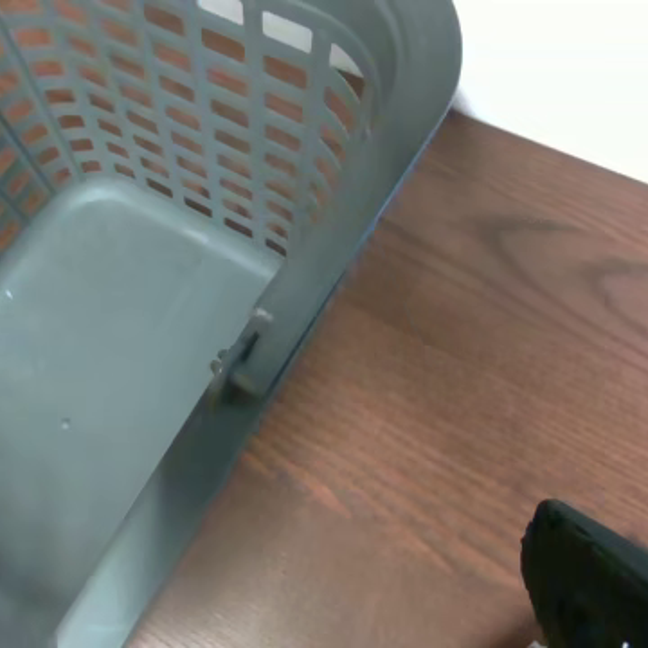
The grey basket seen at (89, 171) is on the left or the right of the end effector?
left
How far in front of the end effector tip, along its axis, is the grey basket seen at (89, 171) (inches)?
approximately 15.4 inches
